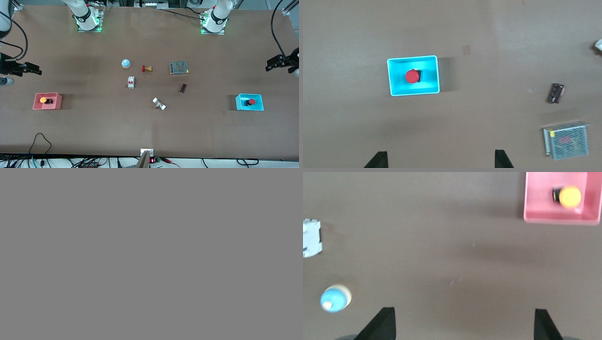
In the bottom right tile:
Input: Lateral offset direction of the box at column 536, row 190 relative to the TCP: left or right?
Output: Should be right.
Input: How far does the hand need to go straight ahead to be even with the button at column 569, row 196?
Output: 0.278 metres more.
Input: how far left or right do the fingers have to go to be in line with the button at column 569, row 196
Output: 0.171 metres right, roughly.
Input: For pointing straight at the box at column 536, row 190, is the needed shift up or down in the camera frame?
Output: Move up in the image.
